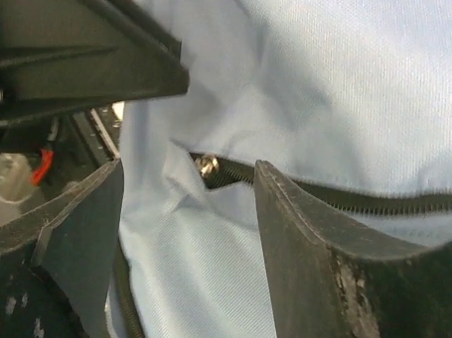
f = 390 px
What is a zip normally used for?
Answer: Opening and closing fabric items
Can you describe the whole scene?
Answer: Pale blue, wrinkled fabric fills most of the view, with a dark zip running across it to the right from a small shiny puller. Dark gripper parts reach in from the upper left and the bottom of the picture. At the left edge there is a blurry, cluttered background with a small red item.
By how much, and which way, is the black zip near (379, 200) off to the side of the gripper, in centimetres? Answer in a sentence.
Answer: To be in line with the black zip near (379, 200), the fingertips should slide 6.5 cm to the right.
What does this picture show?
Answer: A close-up of dark gripper fingers near a pale blue piece of fabric with a black zip and a small metal puller.
